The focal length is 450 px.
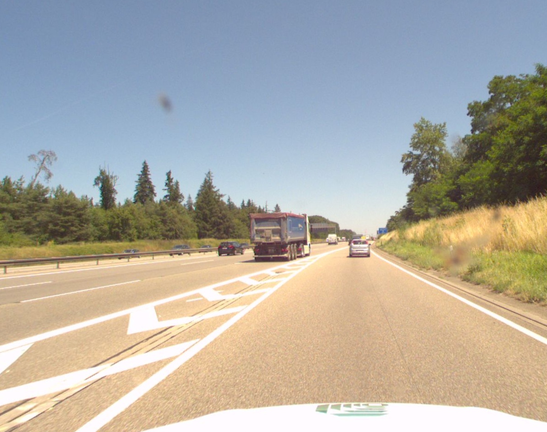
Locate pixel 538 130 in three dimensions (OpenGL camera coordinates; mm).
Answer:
(16027, 5139, -24869)

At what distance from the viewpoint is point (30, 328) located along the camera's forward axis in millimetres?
8482

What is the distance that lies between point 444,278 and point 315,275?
507 centimetres

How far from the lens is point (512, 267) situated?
1216cm

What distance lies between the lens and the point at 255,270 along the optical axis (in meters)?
20.7

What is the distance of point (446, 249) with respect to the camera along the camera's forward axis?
21.9 metres

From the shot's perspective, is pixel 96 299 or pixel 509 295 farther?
pixel 96 299

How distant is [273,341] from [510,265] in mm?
9293

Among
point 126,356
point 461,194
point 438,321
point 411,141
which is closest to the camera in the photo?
point 126,356

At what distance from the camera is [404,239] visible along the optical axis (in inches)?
1603

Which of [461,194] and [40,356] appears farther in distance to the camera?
[461,194]

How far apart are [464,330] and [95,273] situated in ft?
63.2

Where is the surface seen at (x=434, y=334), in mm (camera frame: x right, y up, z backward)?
(2443, -1749, -6334)

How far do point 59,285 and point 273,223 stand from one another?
14805mm

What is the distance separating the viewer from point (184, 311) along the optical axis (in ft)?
32.0

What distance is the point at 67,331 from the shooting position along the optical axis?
8.16 meters

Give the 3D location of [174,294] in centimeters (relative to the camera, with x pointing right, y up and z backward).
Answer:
(-259, -215, -1289)

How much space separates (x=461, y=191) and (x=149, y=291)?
39899mm

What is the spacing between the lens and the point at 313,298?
10939mm

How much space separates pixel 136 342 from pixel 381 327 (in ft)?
12.3

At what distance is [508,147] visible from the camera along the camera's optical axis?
27.3 metres

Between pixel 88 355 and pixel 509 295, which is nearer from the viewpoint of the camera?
pixel 88 355

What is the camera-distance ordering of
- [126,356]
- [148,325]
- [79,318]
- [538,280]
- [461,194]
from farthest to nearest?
1. [461,194]
2. [538,280]
3. [79,318]
4. [148,325]
5. [126,356]
